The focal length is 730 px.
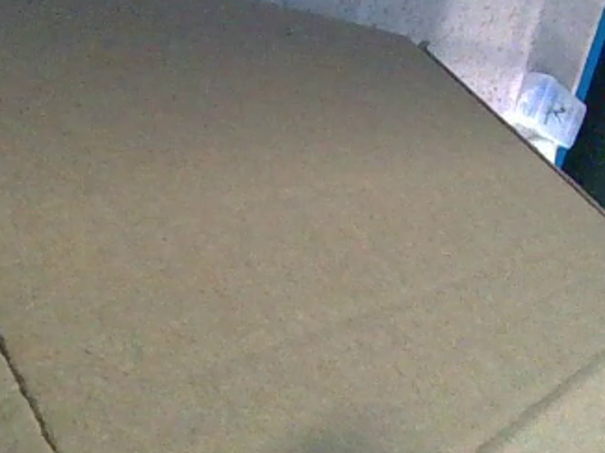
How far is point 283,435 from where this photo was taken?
0.371ft

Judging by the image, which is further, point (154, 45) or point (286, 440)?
point (154, 45)

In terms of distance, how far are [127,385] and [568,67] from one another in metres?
0.62

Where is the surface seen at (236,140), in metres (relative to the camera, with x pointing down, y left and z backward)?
(-0.021, 0.016, -0.174)

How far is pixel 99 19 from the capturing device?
184 millimetres

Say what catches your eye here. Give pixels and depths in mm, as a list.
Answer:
- broad flat panel [249,244]: 145 mm

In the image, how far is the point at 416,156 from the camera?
9.25 inches

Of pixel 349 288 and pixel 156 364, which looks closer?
pixel 156 364

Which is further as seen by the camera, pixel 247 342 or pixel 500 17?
pixel 500 17

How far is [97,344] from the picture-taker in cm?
10.5

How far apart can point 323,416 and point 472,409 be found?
0.129 ft

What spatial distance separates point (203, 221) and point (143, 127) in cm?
2.9

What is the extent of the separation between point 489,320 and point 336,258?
0.143ft

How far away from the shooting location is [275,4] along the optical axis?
300mm

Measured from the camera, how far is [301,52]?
0.25 meters

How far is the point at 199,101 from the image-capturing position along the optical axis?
180mm

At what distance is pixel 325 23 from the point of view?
0.30m

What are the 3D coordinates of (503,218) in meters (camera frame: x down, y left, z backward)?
(-0.003, -0.064, -0.235)
